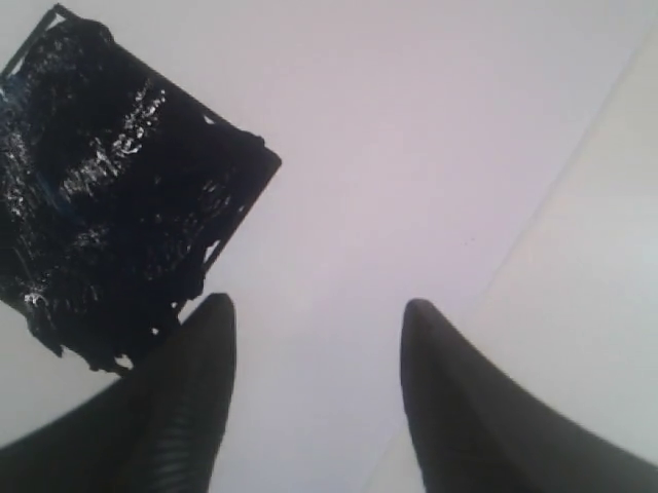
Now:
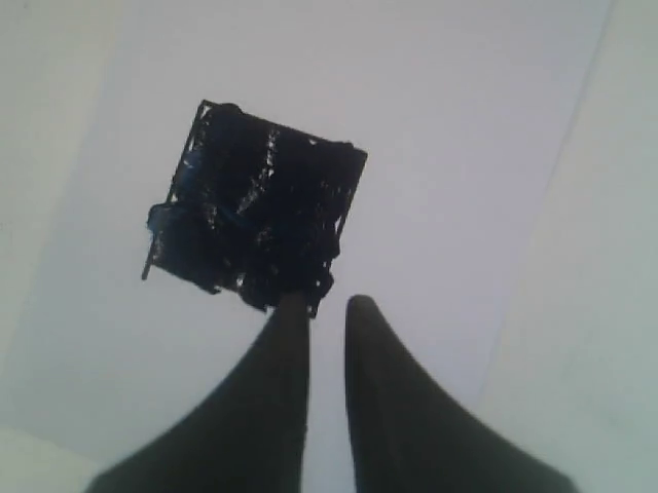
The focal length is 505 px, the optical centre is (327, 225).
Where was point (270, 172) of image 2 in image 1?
[134, 147]
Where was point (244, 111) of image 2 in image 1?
[116, 40]
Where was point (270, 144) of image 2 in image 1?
[141, 100]
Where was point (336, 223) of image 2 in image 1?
[209, 249]
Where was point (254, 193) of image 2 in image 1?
[97, 170]
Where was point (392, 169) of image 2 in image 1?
[309, 195]
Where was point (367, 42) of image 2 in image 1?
[324, 9]
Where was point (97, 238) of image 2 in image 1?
out of view
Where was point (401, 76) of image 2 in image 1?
[356, 71]
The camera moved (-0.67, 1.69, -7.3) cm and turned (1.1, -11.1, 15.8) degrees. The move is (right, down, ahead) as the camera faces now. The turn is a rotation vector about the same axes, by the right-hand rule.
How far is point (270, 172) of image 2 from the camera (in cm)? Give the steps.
Same point in image 1: (134, 147)
Lens distortion: small
Corrected for the turn = (134, 147) rotated by (-1.1, 11.1, -15.8) degrees = (227, 200)
Shift in x = 227 - 270 = -43 px
Pixels from centre = 227 - 327 = -100 px
Depth = (focal length * move right - pixels from centre * move ahead) / shift = (505 * (-0.67) - (-100) * (-7.3)) / (-43) = (-338.35 - 730) / (-43) = -1068.35 / (-43) = 24.8 cm
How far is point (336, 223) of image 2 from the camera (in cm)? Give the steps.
Same point in image 1: (209, 249)
Lens distortion: small
Corrected for the turn = (209, 249) rotated by (-1.1, 11.1, -15.8) degrees = (320, 275)
Shift in y = 275 - 223 = 52 px
Pixels from centre = 275 - 225 = 50 px
Depth = (focal length * move down - pixels from centre * move ahead) / shift = (505 * 1.69 - 50 * (-7.3)) / 52 = (853.45 - (-365)) / 52 = 1218.45 / 52 = 23.4 cm
